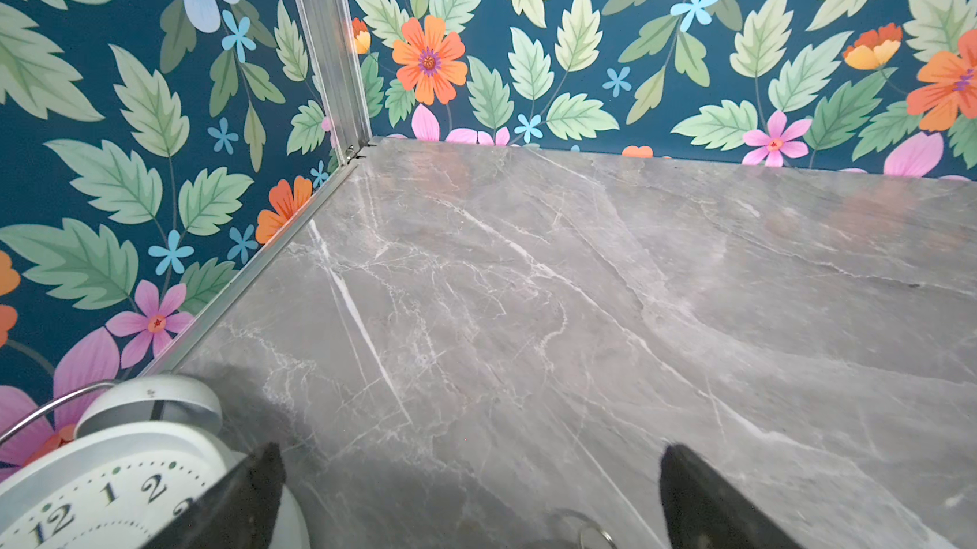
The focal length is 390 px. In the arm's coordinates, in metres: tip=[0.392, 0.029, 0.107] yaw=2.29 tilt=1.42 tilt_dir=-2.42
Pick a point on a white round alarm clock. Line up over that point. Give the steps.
White round alarm clock: pixel (93, 495)
Where the gripper would land: below the image
Gap right in the image ~ -0.131 m
Gap up in the image ~ 0.016 m
Image right, in the arm's axes = (cos(yaw), sin(yaw)) = (cos(2.29), sin(2.29)) = (-0.659, 0.752)
Image up, in the arm's axes = (-sin(yaw), cos(yaw)) = (-0.752, -0.659)
Move = gap right * image right + gap up * image up = -0.131 * (-0.659, 0.752) + 0.016 * (-0.752, -0.659) = (0.074, -0.109) m
Goal = tip + move = (0.392, 0.029) + (0.074, -0.109) = (0.466, -0.080) m
Distance to move = sqrt(0.074**2 + (-0.109)**2) = 0.132 m
Lined up already (within 0.02 m)? 0.132 >= 0.02, so no
